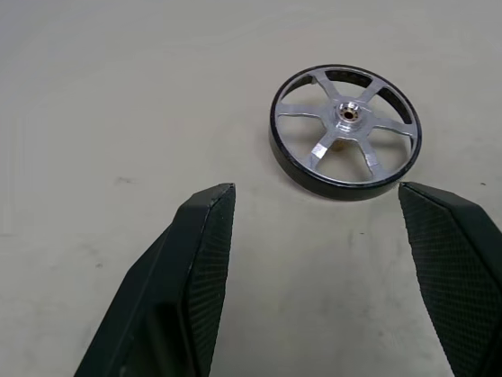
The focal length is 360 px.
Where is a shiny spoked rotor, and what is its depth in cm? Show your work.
Position in the image: (348, 118)
Edges: (270, 132), (421, 132)
Size in pixels = 421 - 270 = 151 px
Physical size ≈ 7.1 cm
Distance = focal length · physical size / size in pixels = 360 · 7.1 / 151 = 16.9 cm
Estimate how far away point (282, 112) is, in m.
0.164
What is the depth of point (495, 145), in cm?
17.4
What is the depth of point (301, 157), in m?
0.176
